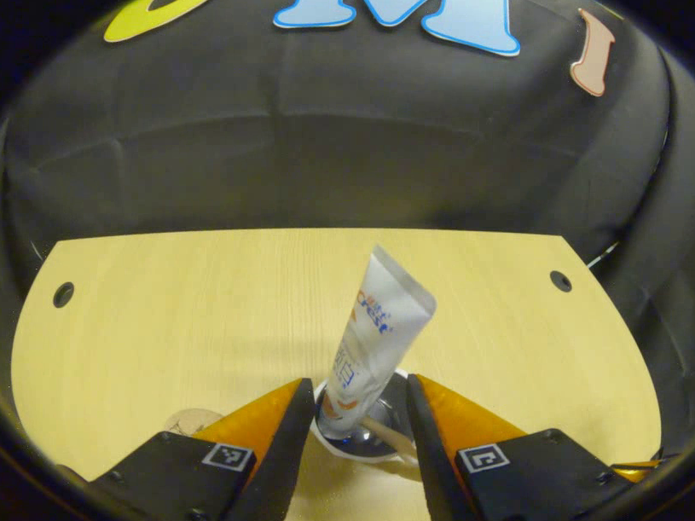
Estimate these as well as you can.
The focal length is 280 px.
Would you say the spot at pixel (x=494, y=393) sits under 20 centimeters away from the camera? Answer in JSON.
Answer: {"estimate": false}
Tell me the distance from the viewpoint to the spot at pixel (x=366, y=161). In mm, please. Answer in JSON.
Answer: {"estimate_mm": 435}
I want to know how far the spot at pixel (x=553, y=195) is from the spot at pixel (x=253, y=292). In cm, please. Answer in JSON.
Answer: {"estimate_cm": 68.6}
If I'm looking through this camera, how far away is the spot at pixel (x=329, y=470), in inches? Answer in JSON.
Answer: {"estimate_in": 7.8}
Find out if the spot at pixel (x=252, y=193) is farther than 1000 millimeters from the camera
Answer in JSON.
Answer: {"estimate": false}
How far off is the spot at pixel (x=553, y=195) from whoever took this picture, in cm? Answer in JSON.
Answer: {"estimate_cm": 50.7}
